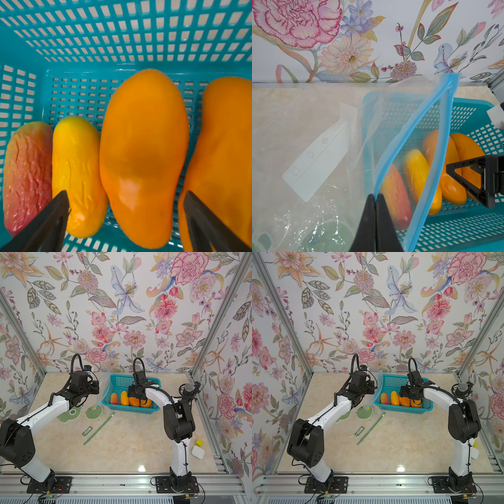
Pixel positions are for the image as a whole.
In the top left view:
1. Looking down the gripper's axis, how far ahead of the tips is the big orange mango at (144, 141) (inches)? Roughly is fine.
Still 1 in.
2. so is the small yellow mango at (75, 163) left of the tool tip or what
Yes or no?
yes
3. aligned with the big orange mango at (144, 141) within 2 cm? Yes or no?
no
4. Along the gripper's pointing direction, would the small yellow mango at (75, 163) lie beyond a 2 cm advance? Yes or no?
yes
